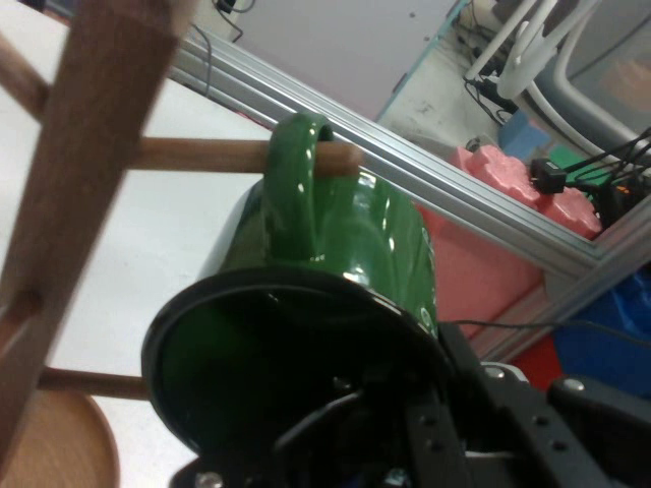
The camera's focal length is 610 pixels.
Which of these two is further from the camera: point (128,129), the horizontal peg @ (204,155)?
the horizontal peg @ (204,155)
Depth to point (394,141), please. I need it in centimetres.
about 102.5 centimetres
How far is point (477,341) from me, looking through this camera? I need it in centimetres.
about 137.8 centimetres
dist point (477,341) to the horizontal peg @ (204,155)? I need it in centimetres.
about 128.5 centimetres
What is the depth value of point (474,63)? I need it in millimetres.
about 3142 millimetres
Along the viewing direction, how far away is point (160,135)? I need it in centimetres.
about 64.8 centimetres
